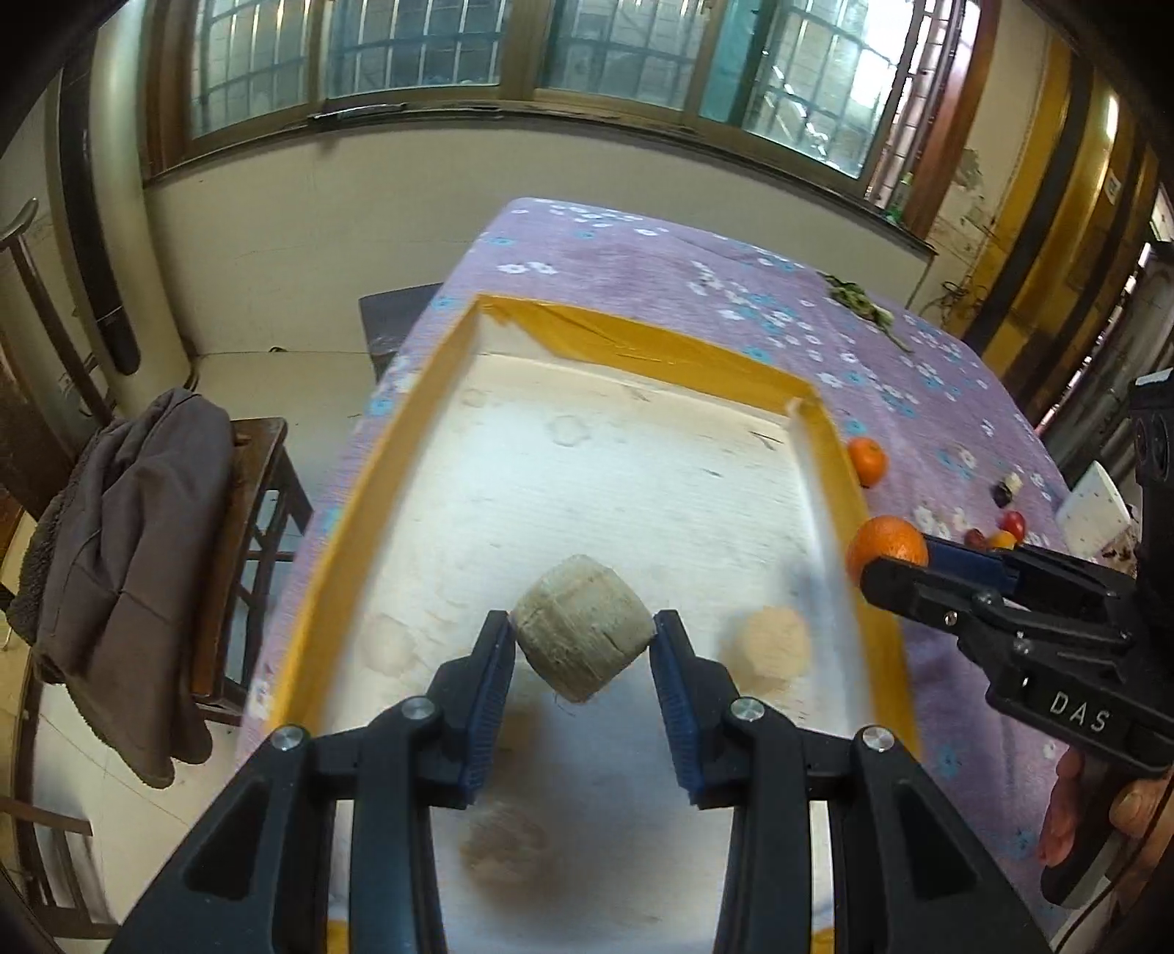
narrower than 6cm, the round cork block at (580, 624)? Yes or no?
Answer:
yes
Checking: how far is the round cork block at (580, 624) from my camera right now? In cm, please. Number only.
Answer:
10.1
